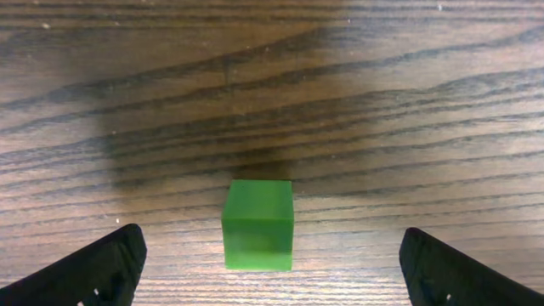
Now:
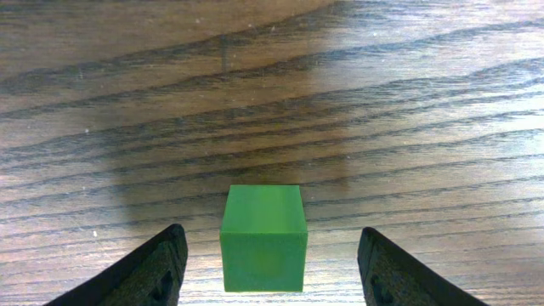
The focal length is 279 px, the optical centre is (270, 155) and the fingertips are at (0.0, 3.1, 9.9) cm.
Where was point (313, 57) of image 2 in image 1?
[300, 72]
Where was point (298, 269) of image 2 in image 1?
[286, 249]
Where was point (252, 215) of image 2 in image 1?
[249, 205]
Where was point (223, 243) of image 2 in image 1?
[224, 226]
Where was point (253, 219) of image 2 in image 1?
[249, 207]
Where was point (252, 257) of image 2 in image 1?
[248, 239]
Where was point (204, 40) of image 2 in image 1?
[210, 59]
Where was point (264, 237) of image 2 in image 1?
[257, 222]
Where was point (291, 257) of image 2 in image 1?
[280, 241]
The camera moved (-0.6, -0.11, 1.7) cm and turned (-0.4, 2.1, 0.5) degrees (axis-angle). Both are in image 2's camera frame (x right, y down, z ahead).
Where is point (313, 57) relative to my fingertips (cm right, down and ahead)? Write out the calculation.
Same point in image 1: (300, 72)
Lens distortion: small
Corrected for the turn = (300, 72) rotated by (0.4, -2.1, -0.5) degrees = (289, 70)
Disparity in x = 289 - 313 = -24 px
Pixels from centre = 289 - 270 = 19 px
Depth = (focal length · move right - pixels from centre · move ahead) / disparity = (279 · (-0.6) - 19 · 1.7) / (-24) = (-167.4 - 32.3) / (-24) = -199.7 / (-24) = 8.3 cm
Right of the camera = (x - centre x) · depth / focal length = (313 - 270) · 8.3 / 279 = 1.3 cm
Down from the camera = (y - centre y) · depth / focal length = (57 - 155) · 8.3 / 279 = -2.9 cm
Offset = (right, down, depth) - fingertips = (1.3, -2.9, 8.3) - (0.0, 3.1, 9.9) = (1.3, -6.0, -1.6) cm
Between the fingers? no
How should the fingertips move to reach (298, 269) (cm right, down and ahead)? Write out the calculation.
Same point in image 1: (286, 249)
Lens distortion: small
Corrected for the turn = (286, 249) rotated by (0.4, -2.1, -0.5) degrees = (277, 247)
Disparity in y = 247 - 269 = -22 px
Pixels from centre = 247 - 155 = 92 px
Depth = (focal length · move down - pixels from centre · move ahead) / disparity = (279 · (-0.11) - 92 · 1.7) / (-22) = (-30.69 - 156.4) / (-22) = -187.09 / (-22) = 8.5 cm
Right of the camera = (x - centre x) · depth / focal length = (298 - 270) · 8.5 / 279 = 0.9 cm
Down from the camera = (y - centre y) · depth / focal length = (269 - 155) · 8.5 / 279 = 3.5 cm
Offset = (right, down, depth) - fingertips = (0.9, 3.5, 8.5) - (0.0, 3.1, 9.9) = (0.9, 0.4, -1.4) cm
Between the fingers? yes
